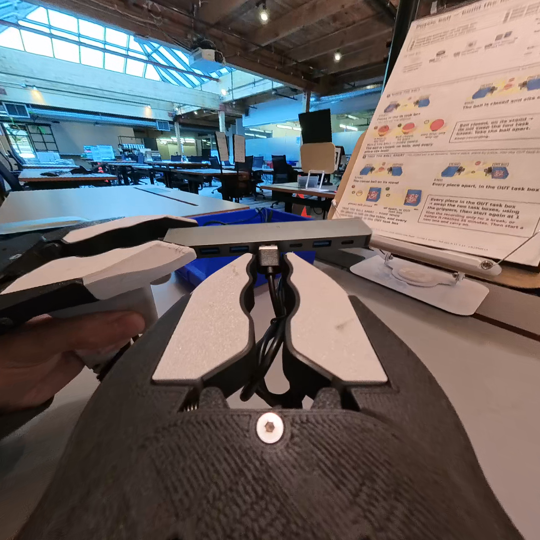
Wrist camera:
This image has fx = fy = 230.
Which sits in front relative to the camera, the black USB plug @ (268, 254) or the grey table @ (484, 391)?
The black USB plug.
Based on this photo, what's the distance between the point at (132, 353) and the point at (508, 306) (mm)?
563 mm.
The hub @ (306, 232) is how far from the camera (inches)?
5.8 in.
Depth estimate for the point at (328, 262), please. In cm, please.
55.9 cm.
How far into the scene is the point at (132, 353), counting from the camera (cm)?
7.0 cm.
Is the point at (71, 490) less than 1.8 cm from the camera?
Nope.
